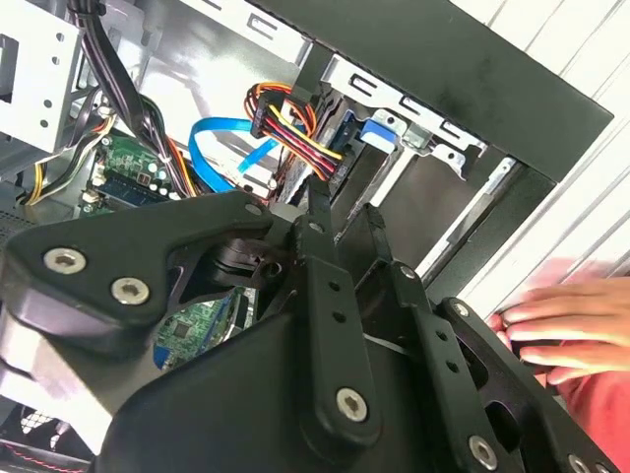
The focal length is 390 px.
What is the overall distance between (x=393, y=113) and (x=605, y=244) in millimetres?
360

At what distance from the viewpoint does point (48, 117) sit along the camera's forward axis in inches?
6.98

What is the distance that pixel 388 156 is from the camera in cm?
19.9

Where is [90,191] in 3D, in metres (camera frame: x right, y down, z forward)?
(-0.195, -0.037, 0.338)

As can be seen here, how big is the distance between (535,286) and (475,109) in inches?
13.49

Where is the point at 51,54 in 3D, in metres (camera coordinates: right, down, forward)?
(-0.112, -0.076, 0.164)

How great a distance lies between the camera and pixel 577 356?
38.6 centimetres

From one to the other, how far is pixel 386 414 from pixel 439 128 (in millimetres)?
137

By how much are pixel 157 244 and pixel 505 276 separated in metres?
0.426

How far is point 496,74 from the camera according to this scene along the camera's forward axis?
0.523 ft

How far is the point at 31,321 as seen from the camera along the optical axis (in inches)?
2.55

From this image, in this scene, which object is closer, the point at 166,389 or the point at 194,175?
the point at 166,389

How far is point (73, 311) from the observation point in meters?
0.063

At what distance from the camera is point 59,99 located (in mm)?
173

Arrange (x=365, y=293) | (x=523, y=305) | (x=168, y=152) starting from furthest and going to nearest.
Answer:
(x=523, y=305) → (x=168, y=152) → (x=365, y=293)

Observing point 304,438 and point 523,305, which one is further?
point 523,305

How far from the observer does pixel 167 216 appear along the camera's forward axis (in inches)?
3.61

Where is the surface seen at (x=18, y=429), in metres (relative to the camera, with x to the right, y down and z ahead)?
(-0.249, 0.165, 0.325)

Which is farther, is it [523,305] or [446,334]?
[523,305]

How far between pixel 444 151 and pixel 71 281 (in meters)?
0.171

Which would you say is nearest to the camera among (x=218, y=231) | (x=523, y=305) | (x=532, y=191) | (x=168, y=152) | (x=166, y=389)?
(x=166, y=389)

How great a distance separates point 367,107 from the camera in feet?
0.606

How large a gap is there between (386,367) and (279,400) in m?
0.030
